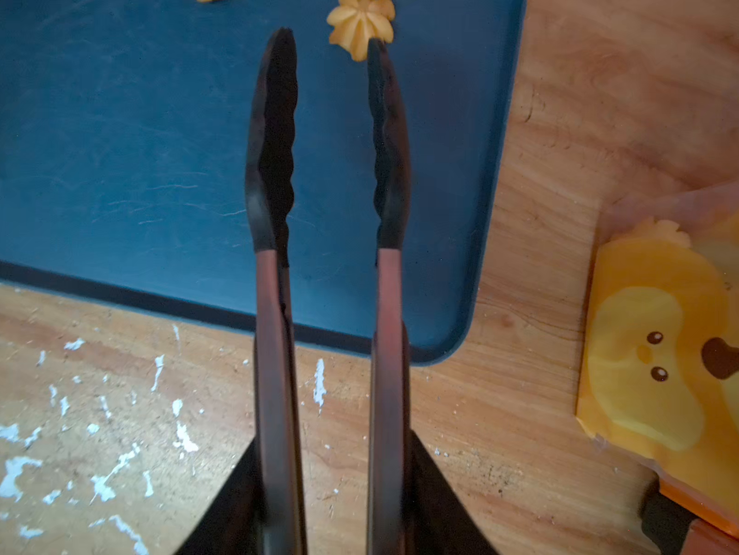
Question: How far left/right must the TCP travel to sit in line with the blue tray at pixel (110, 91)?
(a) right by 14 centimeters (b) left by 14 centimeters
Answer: (b) left by 14 centimeters

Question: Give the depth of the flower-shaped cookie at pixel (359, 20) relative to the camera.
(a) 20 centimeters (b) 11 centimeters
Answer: (a) 20 centimeters

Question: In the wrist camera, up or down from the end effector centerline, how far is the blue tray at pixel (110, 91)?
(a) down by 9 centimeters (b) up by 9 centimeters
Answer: (b) up by 9 centimeters

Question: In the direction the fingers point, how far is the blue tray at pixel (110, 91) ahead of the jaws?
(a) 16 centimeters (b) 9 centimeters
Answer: (a) 16 centimeters

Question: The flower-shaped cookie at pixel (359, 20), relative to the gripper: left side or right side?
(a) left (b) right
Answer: (b) right

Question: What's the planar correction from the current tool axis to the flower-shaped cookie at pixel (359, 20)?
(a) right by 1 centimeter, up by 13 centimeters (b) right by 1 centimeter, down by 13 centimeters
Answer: (a) right by 1 centimeter, up by 13 centimeters

